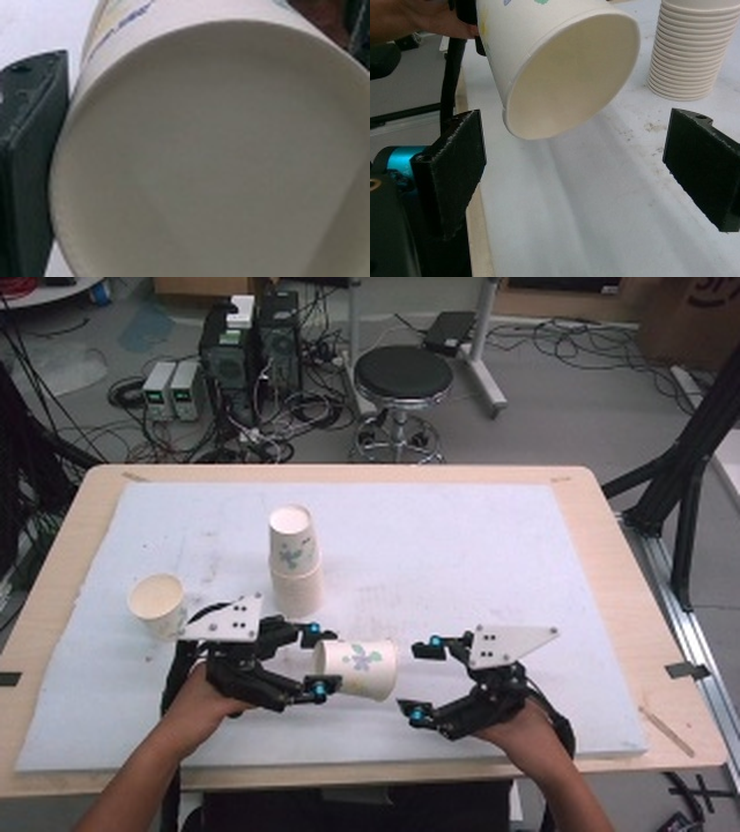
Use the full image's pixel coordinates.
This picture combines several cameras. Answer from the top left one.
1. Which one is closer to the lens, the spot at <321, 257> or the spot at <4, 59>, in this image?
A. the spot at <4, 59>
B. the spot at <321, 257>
B
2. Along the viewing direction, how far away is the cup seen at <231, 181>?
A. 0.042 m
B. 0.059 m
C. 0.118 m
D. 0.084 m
D
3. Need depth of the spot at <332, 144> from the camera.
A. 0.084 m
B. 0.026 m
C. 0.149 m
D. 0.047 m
A
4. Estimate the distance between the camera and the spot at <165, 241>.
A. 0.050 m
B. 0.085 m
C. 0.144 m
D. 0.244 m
B
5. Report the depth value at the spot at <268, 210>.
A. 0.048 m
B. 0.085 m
B
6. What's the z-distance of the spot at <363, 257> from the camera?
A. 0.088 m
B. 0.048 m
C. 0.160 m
A
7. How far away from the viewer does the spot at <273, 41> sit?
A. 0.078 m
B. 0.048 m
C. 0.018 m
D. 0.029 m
A
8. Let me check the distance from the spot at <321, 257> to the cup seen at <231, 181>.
0.018 m.
